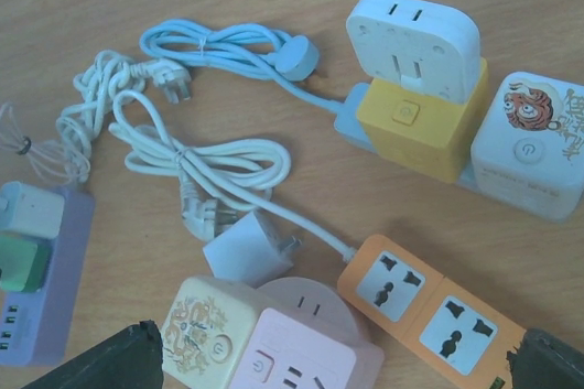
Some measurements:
Input: Using a camera frame where z increases straight out from the lens, is the z value of the pink cube socket at (299, 378) larger than that of the loose white adapter at (245, 251)?
Output: no
Input: In a pixel editor, which arrow, left or right, would you hold to drag a marker placed on the orange strip at (436, 319) over to the loose white adapter at (245, 251)?
Output: left
Input: Taking image rows numbered from the top, is the row of the loose white adapter at (245, 251) minus the row of the orange strip at (436, 319) positive or negative?
Output: negative
Input: Which direction, left or right as seen by the camera, moves the pink cube socket at (299, 378) horizontally farther from the orange strip at (436, 319)?
Output: left
